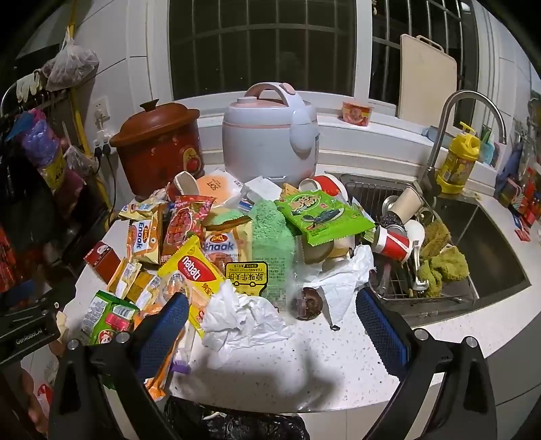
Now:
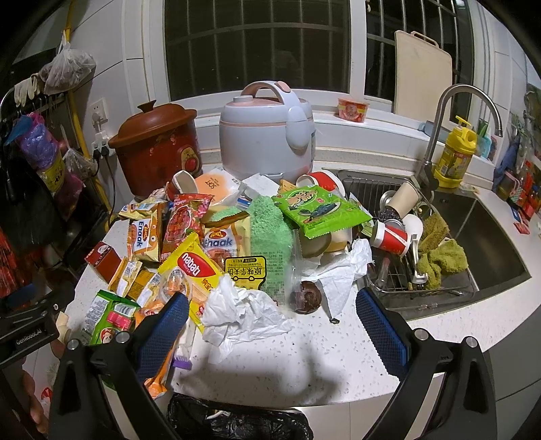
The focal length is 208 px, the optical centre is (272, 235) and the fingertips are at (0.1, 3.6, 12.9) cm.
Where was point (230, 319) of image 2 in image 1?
[230, 325]
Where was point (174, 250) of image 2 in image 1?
[175, 253]
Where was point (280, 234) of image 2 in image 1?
[282, 240]
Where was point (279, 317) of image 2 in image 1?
[280, 324]
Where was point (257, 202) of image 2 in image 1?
[259, 207]
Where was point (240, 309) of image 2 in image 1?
[240, 316]
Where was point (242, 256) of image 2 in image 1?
[243, 261]
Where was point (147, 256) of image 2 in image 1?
[147, 257]
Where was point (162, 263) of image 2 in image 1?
[162, 266]
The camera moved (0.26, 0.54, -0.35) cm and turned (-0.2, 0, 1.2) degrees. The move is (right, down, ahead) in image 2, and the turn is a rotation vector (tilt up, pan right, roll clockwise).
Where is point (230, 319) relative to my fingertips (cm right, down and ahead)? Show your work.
In image 1: (230, 325)
Lens distortion: small
Corrected for the turn = (230, 325) rotated by (0.2, 0, -1.2) degrees = (232, 325)
Parallax in y = 325 − 319 = 6 px, too small to triangulate
Depth ≈ 20.3 cm
Right of the camera ≈ -4.4 cm
Down from the camera ≈ 8.8 cm
Offset = (right, down, depth) − fingertips = (-4.4, 8.8, 20.3) − (0.1, 3.6, 12.9) = (-4.5, 5.2, 7.4) cm
Between the fingers? no
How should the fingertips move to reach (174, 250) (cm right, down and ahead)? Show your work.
In image 1: (175, 253)
Lens distortion: small
Corrected for the turn = (175, 253) rotated by (0.2, 0, -1.2) degrees = (175, 254)
Parallax in y = 254 − 250 = 4 px, too small to triangulate
Depth ≈ 26.7 cm
Right of the camera ≈ -13.6 cm
Down from the camera ≈ 2.2 cm
Offset = (right, down, depth) − fingertips = (-13.6, 2.2, 26.7) − (0.1, 3.6, 12.9) = (-13.7, -1.4, 13.8) cm
Between the fingers? no
